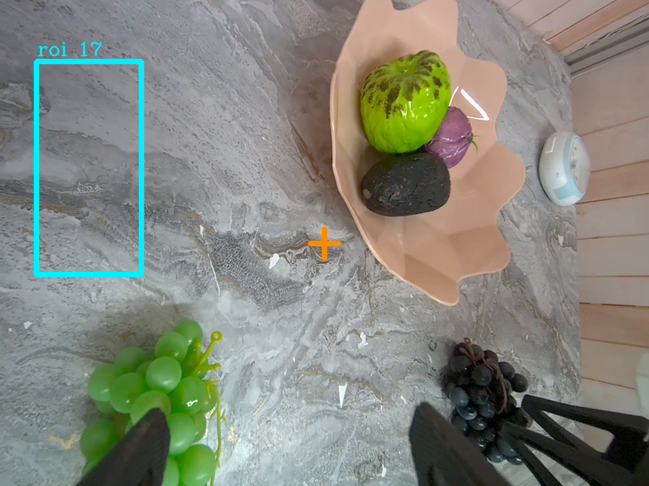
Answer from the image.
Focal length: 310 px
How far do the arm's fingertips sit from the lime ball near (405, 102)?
approx. 231 mm
